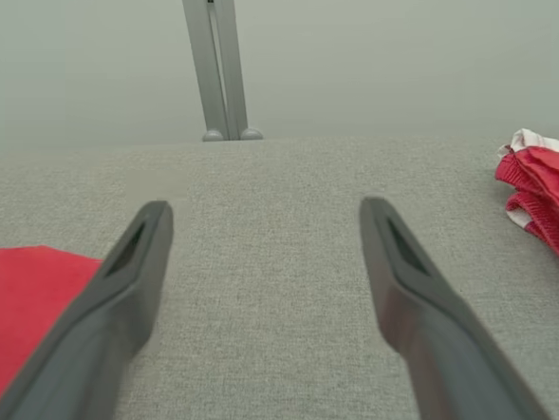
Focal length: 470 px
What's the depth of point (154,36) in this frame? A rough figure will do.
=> 29 inches
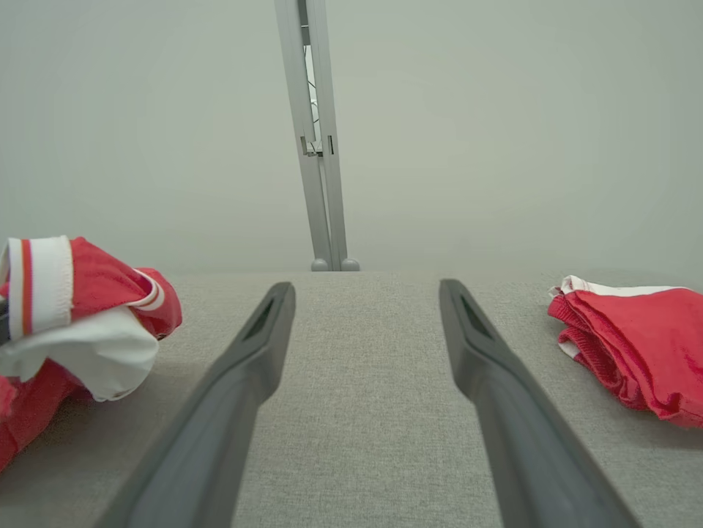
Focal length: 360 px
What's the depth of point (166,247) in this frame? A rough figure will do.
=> 34 inches
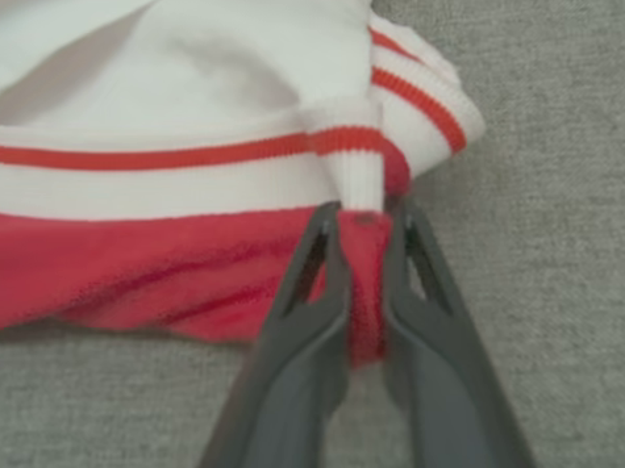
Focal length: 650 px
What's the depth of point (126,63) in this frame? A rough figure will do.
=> 5 inches
